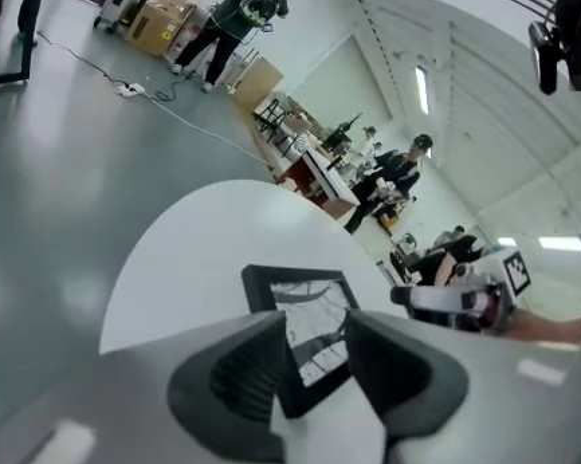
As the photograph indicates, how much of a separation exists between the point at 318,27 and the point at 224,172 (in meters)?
3.26

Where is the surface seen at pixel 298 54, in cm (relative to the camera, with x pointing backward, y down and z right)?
(-275.9, -307.4, 6.5)

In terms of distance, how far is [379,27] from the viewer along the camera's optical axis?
229.5 centimetres

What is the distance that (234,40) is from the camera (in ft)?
5.47

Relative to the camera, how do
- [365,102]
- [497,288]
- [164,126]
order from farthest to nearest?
[365,102] > [164,126] > [497,288]

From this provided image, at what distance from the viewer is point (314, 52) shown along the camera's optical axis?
2820mm

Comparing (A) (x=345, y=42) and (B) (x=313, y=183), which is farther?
(A) (x=345, y=42)

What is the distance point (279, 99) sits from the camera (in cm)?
340.6

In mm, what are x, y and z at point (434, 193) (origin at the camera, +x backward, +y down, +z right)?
(-5001, -1066, 4193)

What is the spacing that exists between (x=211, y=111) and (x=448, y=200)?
245.00 inches

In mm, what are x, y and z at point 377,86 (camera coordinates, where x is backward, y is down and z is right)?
(-3922, -3555, 2076)

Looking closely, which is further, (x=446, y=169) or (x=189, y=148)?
(x=446, y=169)

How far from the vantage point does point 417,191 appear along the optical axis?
5.19m

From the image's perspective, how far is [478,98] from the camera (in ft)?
5.58

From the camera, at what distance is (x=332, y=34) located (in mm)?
2554

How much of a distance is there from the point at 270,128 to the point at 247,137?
5.453 ft

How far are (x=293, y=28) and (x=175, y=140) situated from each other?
293.6cm

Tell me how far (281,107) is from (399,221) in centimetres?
457.3

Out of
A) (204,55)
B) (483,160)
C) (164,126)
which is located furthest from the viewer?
(483,160)

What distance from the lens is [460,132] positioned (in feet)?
8.99

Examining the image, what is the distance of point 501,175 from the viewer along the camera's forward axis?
2.37 metres

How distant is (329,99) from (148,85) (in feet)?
12.52
